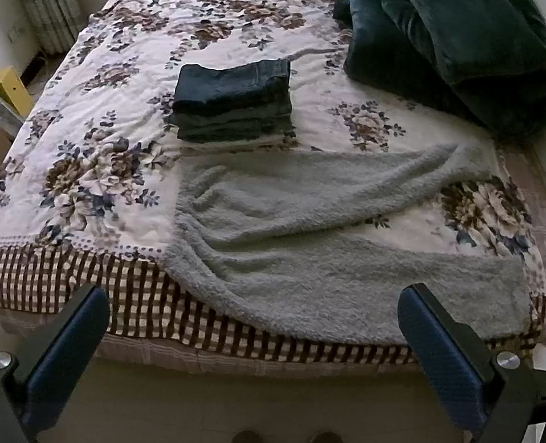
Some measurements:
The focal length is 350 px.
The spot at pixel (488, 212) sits 88.5 centimeters from the camera.
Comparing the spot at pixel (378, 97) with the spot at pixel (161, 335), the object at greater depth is the spot at pixel (378, 97).
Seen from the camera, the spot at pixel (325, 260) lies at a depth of 80.5 centimeters.
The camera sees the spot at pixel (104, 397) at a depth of 105.7 centimeters.
